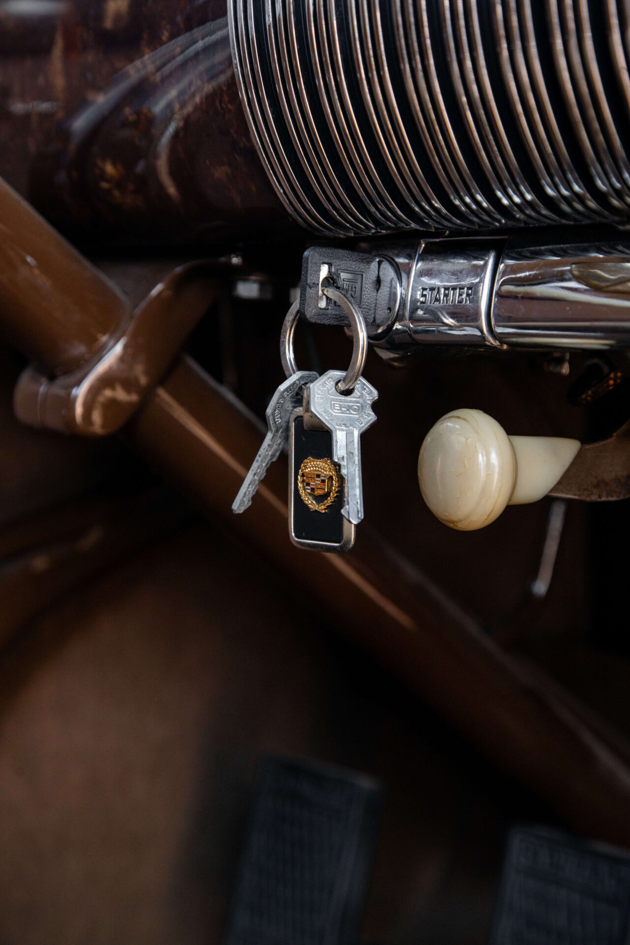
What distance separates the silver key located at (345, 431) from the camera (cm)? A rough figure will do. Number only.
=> 35
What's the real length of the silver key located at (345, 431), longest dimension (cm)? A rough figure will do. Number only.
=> 5
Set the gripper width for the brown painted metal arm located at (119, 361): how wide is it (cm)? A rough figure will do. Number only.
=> 3
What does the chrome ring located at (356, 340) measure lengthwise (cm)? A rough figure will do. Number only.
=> 3
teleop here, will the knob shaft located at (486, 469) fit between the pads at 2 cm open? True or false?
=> false
